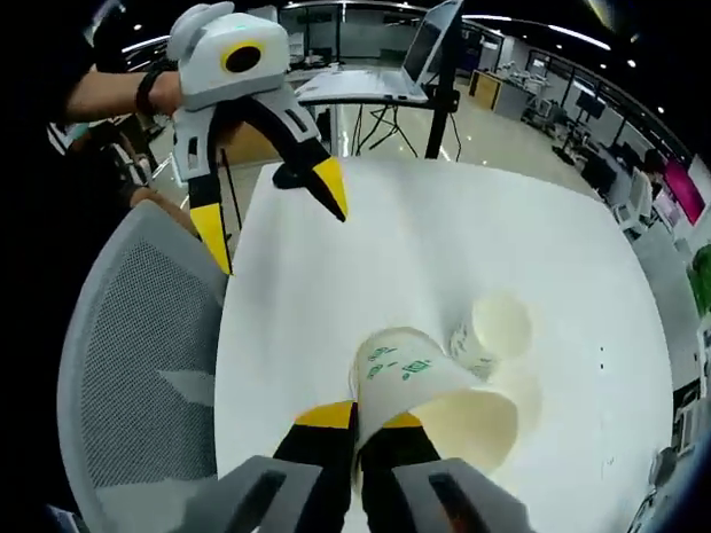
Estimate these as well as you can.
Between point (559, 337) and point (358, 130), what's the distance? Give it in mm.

~2387 millimeters

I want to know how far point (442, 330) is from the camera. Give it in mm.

~275 millimeters

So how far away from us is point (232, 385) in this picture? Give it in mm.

~230 millimeters

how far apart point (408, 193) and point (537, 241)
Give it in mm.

~274 millimeters

